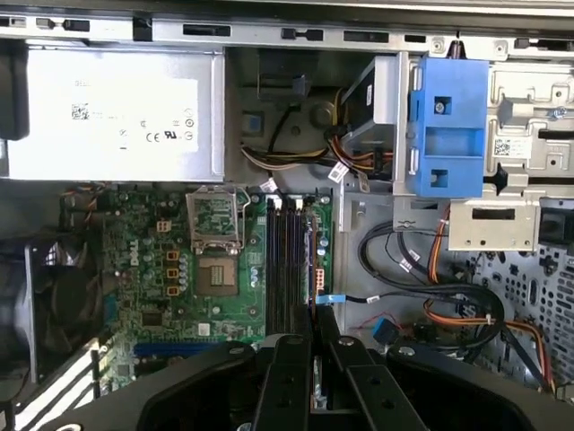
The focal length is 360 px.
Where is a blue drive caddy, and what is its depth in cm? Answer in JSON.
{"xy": [448, 135], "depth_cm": 21.8}
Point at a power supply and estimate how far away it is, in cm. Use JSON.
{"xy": [108, 118], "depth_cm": 21.2}
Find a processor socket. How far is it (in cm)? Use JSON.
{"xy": [216, 270], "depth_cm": 36.7}
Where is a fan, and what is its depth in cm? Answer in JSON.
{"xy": [45, 297], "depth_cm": 23.6}
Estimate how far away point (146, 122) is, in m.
0.213
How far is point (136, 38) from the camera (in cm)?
20.0
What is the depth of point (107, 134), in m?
0.213
